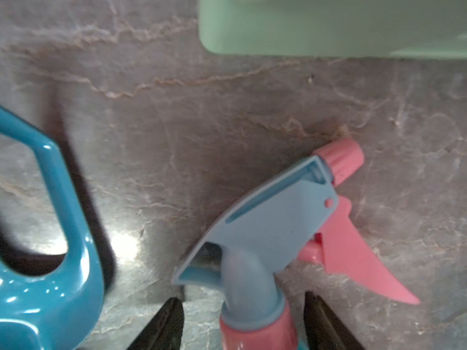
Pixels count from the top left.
[request] Which way is the light-blue spray bottle located at <270, 225> from the gripper, left or right? Answer in JSON.
[reply] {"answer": "right"}
